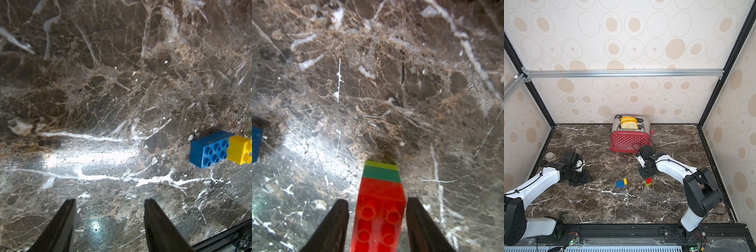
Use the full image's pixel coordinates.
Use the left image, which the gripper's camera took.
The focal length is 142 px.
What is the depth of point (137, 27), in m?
0.129
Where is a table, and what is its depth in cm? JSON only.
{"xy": [62, 87], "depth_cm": 11.8}
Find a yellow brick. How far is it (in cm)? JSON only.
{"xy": [239, 152], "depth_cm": 18.7}
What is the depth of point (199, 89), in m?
0.178
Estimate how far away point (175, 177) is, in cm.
20.6
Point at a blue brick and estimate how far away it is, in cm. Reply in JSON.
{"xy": [208, 150], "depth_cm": 18.0}
